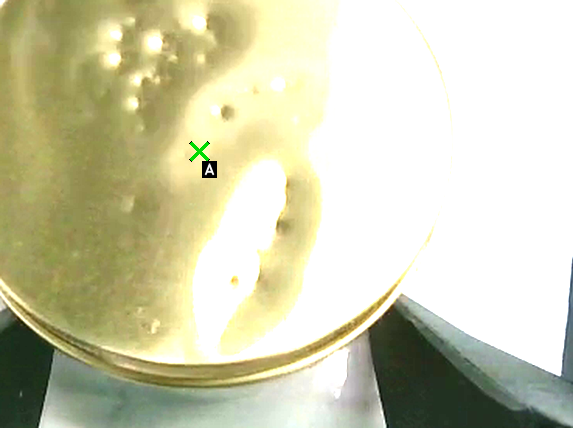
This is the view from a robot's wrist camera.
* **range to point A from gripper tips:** 64mm
